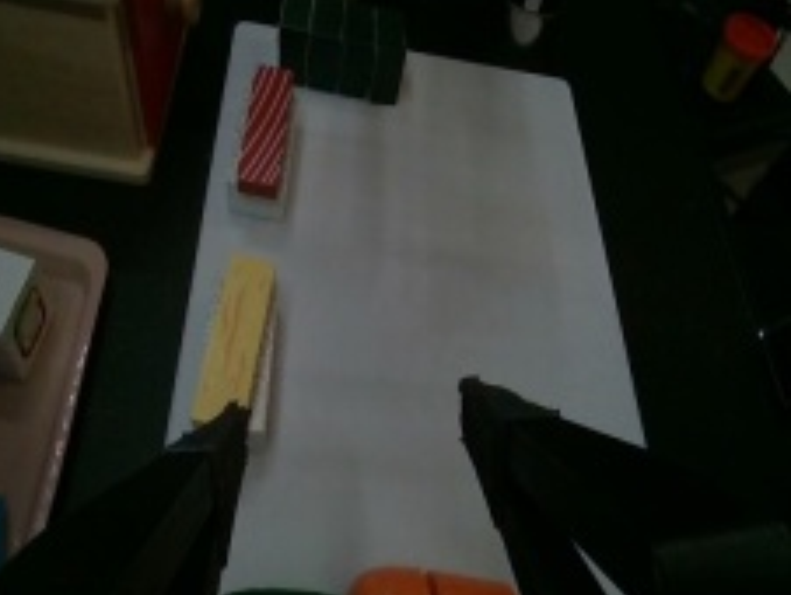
Measured from the camera, the closer of the yellow block located at (232, 358) and the red-and-white striped block located at (260, 166) is the yellow block.
A string stretched from the red-and-white striped block located at (260, 166) to the white cutting board located at (439, 236) would measure 0.12 m.
